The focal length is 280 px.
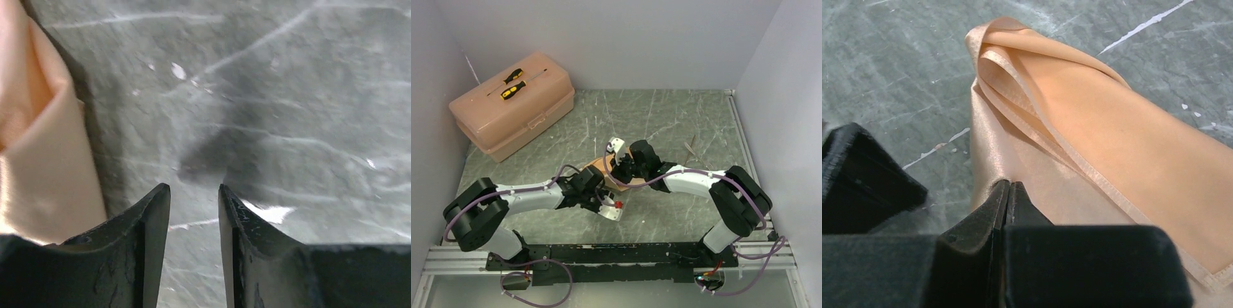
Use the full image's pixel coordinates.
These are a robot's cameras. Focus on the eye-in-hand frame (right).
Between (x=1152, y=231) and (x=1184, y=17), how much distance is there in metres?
0.240

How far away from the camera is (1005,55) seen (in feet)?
0.651

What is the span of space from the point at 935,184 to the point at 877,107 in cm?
8.1

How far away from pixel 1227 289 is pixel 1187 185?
72mm

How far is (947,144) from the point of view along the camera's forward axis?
217 millimetres

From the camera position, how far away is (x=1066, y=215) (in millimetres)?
205

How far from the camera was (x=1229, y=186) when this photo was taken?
184 millimetres

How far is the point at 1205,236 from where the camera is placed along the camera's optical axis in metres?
0.188

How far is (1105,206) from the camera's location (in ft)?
0.667

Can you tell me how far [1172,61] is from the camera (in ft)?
0.700

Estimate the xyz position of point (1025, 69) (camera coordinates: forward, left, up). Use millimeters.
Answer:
(207, 2, 63)

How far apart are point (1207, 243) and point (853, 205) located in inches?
8.67

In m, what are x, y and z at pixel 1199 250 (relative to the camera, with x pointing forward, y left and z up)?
(0.188, -0.116, -0.065)

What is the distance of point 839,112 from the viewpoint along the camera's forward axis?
0.741ft

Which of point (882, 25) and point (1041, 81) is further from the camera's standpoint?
point (882, 25)

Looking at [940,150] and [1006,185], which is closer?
[1006,185]

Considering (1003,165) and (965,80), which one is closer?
(1003,165)
